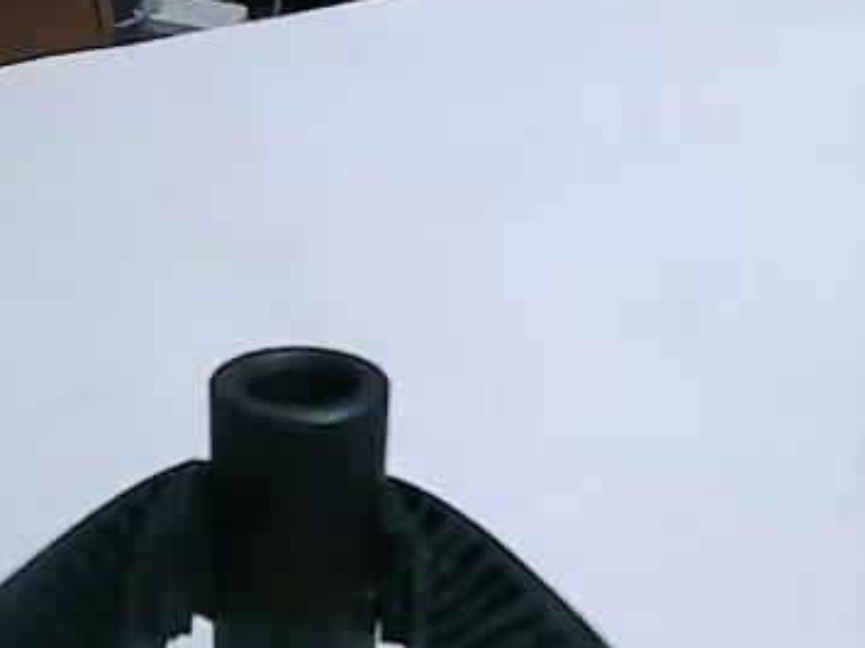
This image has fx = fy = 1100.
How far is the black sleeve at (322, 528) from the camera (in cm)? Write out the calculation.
Actual size ≈ 2.0 cm
Edge pixels: (213, 528), (386, 528)
Size in pixels = 386 - 213 = 173 px
Distance from the camera = focal length · actual size / size in pixels = 1100 · 2.0 / 173 = 12.7 cm
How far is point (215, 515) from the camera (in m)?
0.129
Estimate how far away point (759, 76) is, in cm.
40.9
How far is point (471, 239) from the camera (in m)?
0.351
